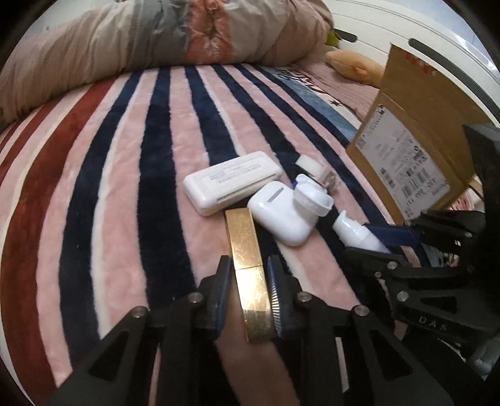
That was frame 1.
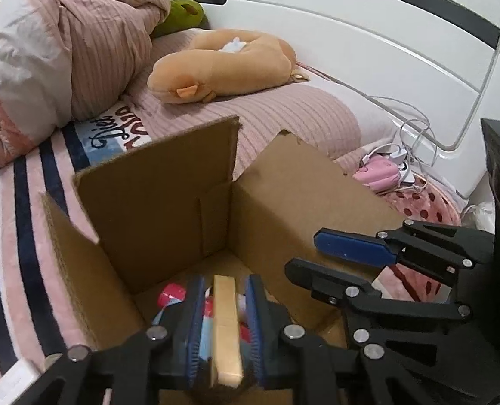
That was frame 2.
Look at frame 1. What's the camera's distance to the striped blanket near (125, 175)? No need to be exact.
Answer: 142 mm
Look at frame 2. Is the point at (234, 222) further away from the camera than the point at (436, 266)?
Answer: Yes
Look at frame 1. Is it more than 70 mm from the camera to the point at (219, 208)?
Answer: Yes
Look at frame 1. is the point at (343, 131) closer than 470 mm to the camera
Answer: Yes
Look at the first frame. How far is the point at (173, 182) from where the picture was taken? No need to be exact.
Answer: 149 mm
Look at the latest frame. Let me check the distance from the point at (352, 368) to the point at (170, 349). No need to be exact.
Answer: 57 mm
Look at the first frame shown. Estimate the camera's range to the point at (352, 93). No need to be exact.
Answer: 359 mm
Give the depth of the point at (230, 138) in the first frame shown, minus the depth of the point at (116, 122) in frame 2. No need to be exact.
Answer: -310 mm
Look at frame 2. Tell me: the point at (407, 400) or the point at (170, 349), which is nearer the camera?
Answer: The point at (407, 400)
